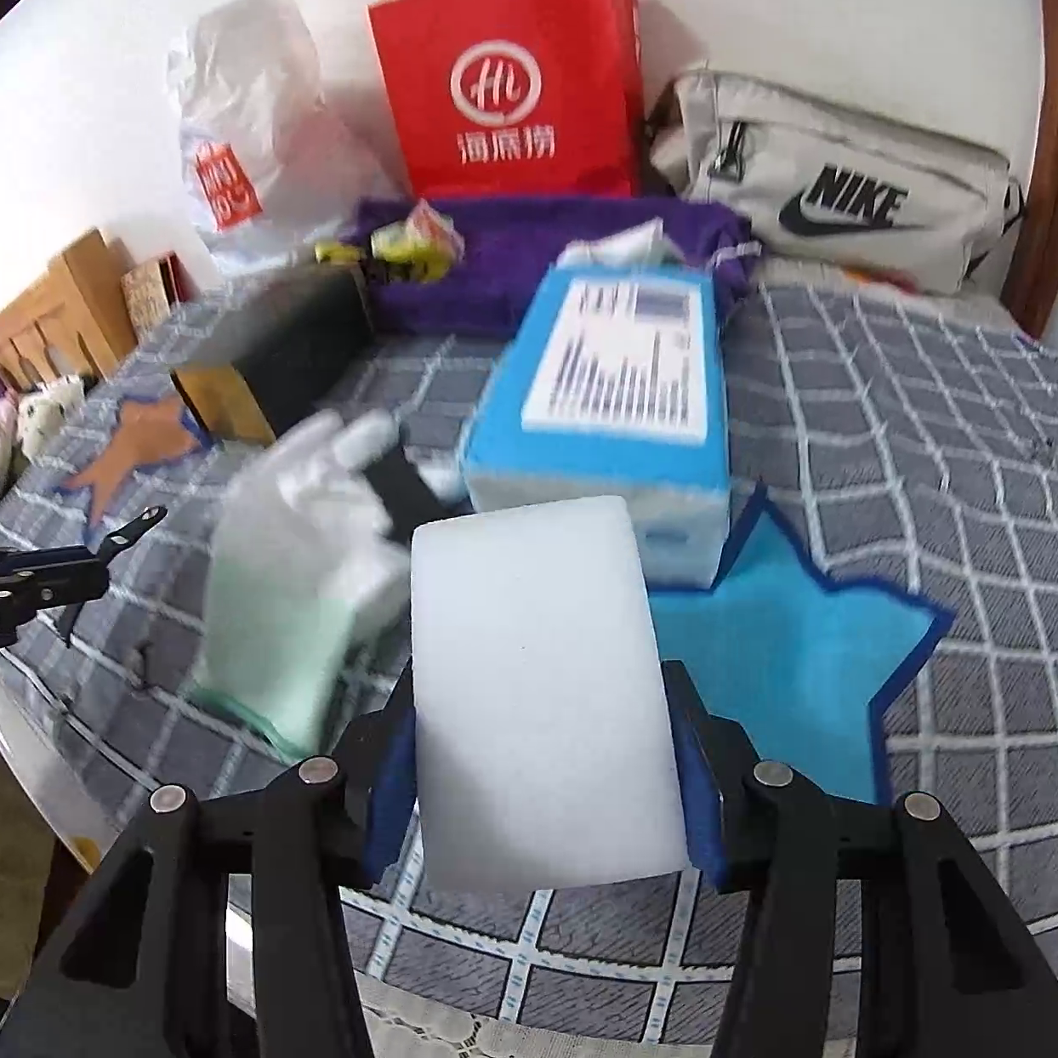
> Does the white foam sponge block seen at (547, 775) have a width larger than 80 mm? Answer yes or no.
no
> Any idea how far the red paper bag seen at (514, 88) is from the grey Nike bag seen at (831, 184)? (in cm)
Estimated: 28.2 cm.
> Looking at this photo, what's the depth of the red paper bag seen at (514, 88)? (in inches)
13.1 in or so.
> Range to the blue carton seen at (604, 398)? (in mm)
I'd estimate 180 mm.
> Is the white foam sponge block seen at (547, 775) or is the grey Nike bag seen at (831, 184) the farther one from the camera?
The more distant is the grey Nike bag.
